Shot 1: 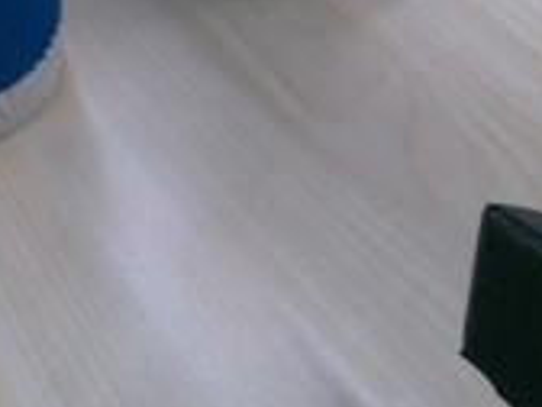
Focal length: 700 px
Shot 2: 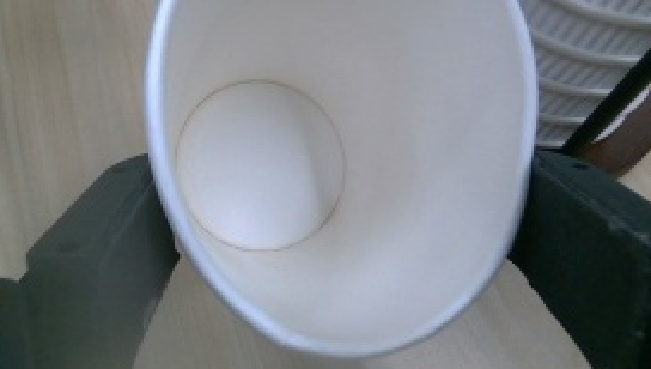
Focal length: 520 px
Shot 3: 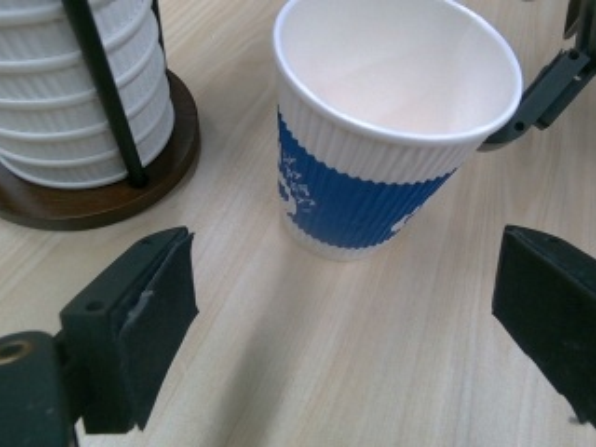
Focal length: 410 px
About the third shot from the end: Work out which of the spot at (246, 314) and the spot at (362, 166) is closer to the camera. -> The spot at (246, 314)
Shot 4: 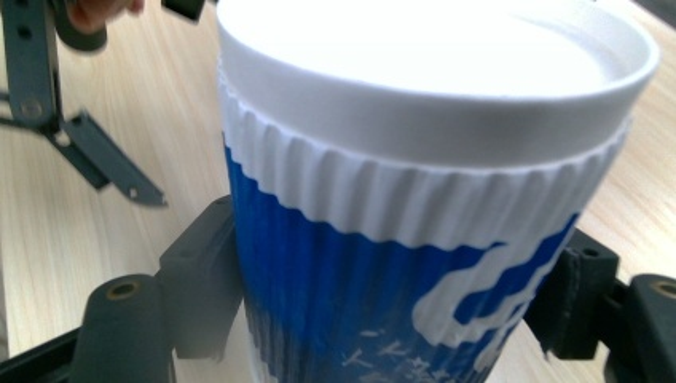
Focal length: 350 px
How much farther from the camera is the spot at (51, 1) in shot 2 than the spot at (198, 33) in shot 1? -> 4.1 cm
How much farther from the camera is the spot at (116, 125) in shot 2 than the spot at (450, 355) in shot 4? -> 13.6 cm
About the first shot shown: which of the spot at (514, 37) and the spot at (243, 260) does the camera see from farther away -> The spot at (514, 37)
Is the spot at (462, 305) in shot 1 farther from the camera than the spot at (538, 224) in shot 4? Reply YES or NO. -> YES
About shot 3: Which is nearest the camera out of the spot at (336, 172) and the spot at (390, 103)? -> The spot at (336, 172)
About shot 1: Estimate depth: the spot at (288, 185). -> 16.1 cm
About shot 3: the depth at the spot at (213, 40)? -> 25.7 cm
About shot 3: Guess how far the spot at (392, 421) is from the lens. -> 15.2 cm
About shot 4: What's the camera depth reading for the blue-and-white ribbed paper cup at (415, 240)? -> 4.7 cm
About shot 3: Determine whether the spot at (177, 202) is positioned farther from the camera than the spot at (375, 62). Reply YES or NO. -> YES
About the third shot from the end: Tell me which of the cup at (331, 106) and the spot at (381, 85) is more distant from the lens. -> The cup at (331, 106)
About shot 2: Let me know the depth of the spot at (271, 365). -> 16.2 cm
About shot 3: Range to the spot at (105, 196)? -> 17.4 cm
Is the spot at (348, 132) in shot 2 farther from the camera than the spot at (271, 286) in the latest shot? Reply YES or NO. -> YES
